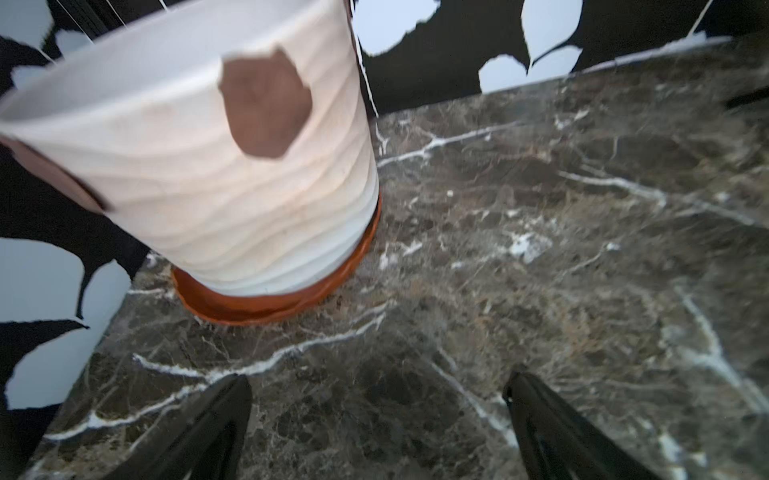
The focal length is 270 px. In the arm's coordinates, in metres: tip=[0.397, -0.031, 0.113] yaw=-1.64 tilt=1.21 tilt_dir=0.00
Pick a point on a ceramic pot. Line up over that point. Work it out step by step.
Ceramic pot: at (196, 127)
Going straight down, the gripper lands at: (408, 430)
Gap right in the image ≈ -0.065 m
Gap up in the image ≈ 0.081 m
Image right, in the arm's axes = (cos(yaw), sin(yaw)) = (cos(-1.64), sin(-1.64)) = (-0.069, -0.998)
Image up, in the arm's axes = (-sin(yaw), cos(yaw)) = (0.998, -0.069)
Move = gap right · image right + gap up · image up = -0.065 · (-0.069, -0.998) + 0.081 · (0.998, -0.069) = (0.085, 0.059) m
Goal = tip + move = (0.397, -0.031) + (0.085, 0.059) = (0.482, 0.028) m
Distance to move = √(0.085² + 0.059²) = 0.103 m
Lined up before the move (within 0.02 m)? 0.103 ≥ 0.02, so no
